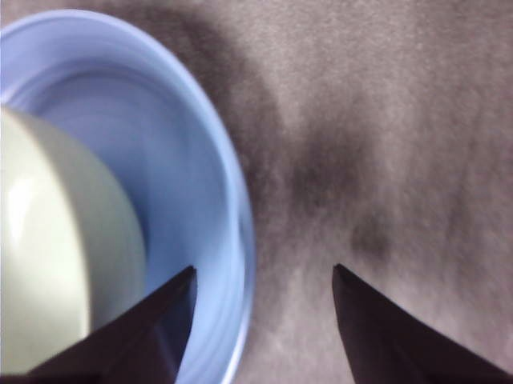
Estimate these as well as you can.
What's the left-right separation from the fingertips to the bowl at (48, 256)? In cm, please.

Left by 8.4 cm

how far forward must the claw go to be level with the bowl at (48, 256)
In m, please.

0.018 m

